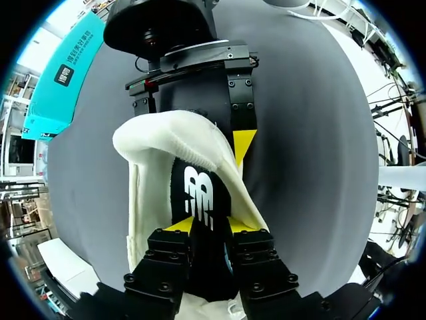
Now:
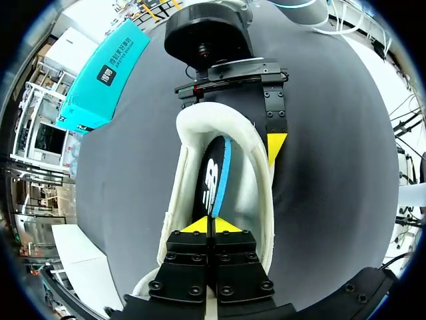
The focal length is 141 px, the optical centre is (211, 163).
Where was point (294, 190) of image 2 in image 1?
[269, 184]
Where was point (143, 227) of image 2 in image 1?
[119, 235]
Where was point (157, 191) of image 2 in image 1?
[125, 196]
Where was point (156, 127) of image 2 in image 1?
[115, 126]
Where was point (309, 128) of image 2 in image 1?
[282, 116]
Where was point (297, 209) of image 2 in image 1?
[274, 202]
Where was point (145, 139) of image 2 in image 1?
[105, 141]
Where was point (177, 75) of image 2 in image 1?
[135, 66]
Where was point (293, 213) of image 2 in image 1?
[270, 206]
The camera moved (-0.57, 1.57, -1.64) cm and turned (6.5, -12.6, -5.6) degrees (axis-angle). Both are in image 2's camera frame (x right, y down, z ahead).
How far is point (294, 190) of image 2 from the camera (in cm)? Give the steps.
In image 1: (269, 184)
Lens distortion: too large to triangulate
Estimated depth ≈ 14.9 cm
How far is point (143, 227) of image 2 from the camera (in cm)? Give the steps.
In image 1: (119, 235)
Lens distortion: too large to triangulate
Estimated depth ≈ 21.6 cm
